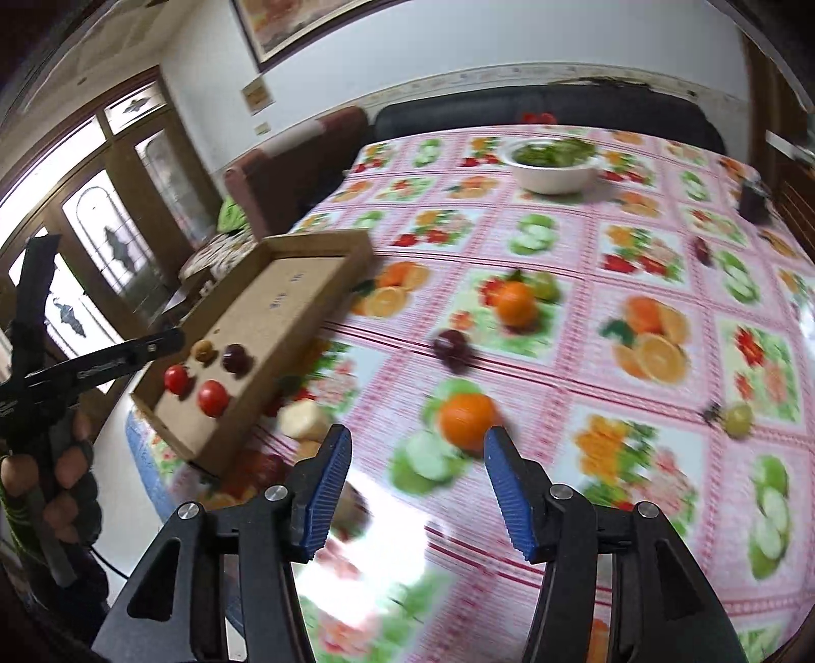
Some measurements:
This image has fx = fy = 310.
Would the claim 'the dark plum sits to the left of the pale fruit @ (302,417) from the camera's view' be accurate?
no

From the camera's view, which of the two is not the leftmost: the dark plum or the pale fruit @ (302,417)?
the dark plum

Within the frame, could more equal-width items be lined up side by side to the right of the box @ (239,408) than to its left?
yes

